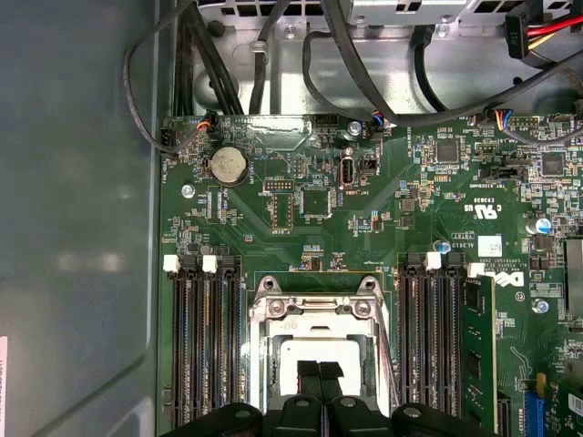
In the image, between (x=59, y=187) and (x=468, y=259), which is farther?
(x=468, y=259)

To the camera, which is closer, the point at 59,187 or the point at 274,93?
the point at 59,187

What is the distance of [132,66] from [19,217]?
0.10 m

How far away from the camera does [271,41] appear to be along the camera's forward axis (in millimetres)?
223

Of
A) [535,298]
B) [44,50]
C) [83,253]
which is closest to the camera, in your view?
[44,50]

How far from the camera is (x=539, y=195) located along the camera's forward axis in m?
0.20

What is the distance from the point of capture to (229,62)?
227 mm

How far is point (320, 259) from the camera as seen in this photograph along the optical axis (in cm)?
20.1

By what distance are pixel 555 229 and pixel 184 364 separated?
0.22 m

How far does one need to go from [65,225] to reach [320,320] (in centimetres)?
12.7

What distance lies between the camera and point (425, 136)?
0.666 ft

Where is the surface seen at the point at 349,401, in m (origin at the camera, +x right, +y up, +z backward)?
(0.017, -0.053, -0.107)

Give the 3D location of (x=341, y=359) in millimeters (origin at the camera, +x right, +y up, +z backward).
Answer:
(26, -71, -187)

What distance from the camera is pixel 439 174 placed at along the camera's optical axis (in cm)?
20.2

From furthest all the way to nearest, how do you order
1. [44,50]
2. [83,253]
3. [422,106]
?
[422,106]
[83,253]
[44,50]

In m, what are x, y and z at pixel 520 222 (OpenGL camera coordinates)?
(0.127, 0.000, -0.198)

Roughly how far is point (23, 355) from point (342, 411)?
0.317 feet

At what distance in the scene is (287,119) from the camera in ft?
0.68

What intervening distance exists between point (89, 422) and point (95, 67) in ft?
0.47

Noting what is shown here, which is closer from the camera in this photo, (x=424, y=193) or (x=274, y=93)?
(x=424, y=193)

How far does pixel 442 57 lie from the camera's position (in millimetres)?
219

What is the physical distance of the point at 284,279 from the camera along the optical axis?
201 millimetres

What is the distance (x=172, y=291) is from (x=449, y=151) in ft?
0.57
